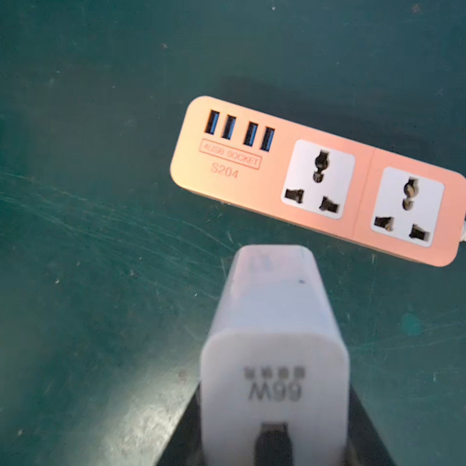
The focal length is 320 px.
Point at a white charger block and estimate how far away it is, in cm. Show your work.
Location: (273, 377)
Edges: (200, 377), (349, 377)
Size in the image = 349 − 200 = 149 px
True size ≈ 3.0 cm
Distance = focal length × true size / size in the image = 320 × 3.0 / 149 = 6.4 cm
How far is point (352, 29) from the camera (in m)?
0.214
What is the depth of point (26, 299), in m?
0.198
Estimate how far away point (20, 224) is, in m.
0.202
